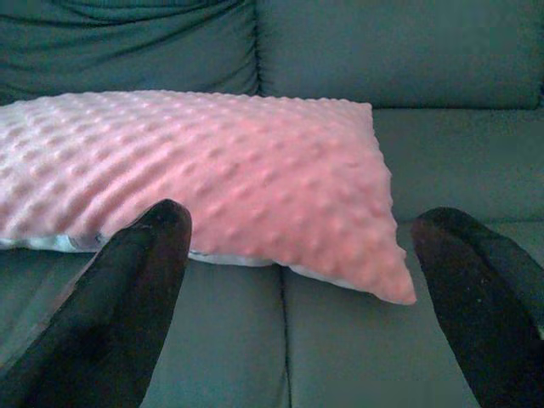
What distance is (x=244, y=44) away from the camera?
1.937ft

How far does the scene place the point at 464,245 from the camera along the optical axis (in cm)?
7.6

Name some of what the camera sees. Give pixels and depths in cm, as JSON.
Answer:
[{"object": "pillow", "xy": [212, 170], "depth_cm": 23.7}]

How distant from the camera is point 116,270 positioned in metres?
0.06

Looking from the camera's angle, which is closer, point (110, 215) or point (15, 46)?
point (110, 215)

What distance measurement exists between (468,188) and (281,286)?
276 mm

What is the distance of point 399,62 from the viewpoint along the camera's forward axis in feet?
1.90

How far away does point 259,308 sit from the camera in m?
0.25

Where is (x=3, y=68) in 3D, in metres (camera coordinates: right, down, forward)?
(-0.406, -0.201, 0.518)

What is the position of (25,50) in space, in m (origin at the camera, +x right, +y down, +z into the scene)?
(-0.368, -0.225, 0.511)

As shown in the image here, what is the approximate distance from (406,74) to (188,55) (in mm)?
369

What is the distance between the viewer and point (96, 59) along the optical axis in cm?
52.5

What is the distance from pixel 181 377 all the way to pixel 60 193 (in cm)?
15.4

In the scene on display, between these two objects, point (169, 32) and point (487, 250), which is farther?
point (169, 32)

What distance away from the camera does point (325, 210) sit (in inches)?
9.06

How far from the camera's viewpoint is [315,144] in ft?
0.82

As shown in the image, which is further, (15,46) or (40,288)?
(15,46)

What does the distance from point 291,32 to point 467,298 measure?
0.59 meters
